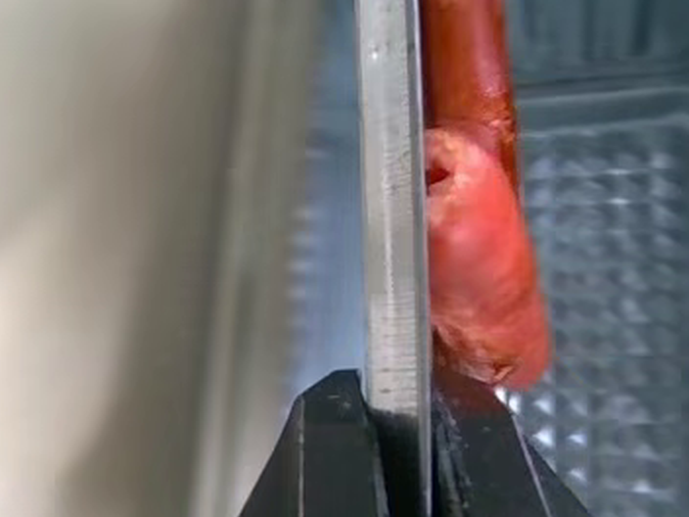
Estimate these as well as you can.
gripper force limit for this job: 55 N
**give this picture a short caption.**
a gripper's view of reddish sausages beside a metal strip.

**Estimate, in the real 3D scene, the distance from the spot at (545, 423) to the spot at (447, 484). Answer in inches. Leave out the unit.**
8.7

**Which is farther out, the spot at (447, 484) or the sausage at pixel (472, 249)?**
sausage at pixel (472, 249)

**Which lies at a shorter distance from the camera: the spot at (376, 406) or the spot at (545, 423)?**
spot at (376, 406)

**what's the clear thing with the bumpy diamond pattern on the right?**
it looks like the textured bottom of a clear plastic tray or container.

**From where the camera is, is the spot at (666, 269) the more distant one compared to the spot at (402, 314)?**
yes

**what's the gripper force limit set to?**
55 N

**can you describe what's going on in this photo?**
a close-up view looks down past a dark gripper and a shiny metal strip. reddish, sausage-like pieces sit beside the strip, over a clear textured plastic surface. the left side is a blurry beige-grey area.

